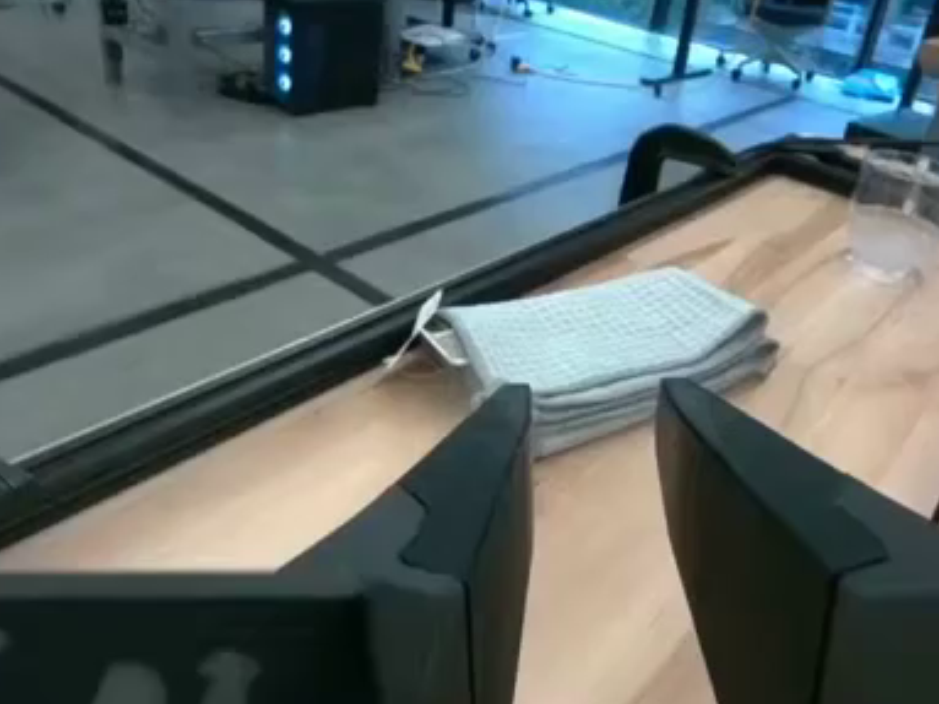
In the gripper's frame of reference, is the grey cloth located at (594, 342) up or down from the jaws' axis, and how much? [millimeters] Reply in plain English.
The gripper's vertical error to the grey cloth located at (594, 342), expressed in its own frame, is 121 millimetres down.
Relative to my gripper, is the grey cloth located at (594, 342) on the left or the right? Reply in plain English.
With respect to the fingers, the grey cloth is located on the right.
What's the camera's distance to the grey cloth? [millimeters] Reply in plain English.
The depth of the grey cloth is 422 millimetres.
